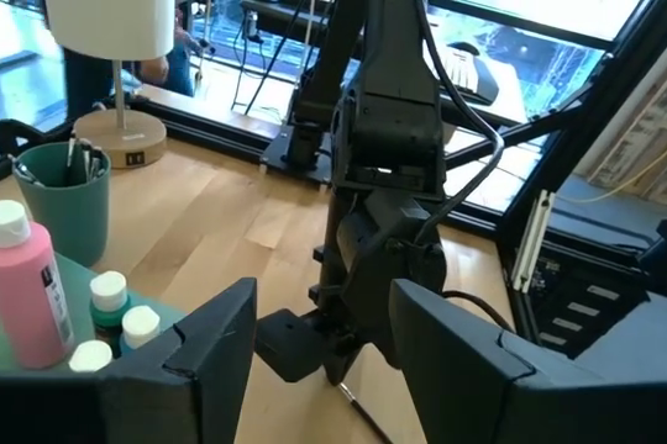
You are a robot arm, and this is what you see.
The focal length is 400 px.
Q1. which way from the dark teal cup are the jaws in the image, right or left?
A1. right

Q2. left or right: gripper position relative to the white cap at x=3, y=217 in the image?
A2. right

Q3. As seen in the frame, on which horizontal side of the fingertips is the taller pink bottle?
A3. left

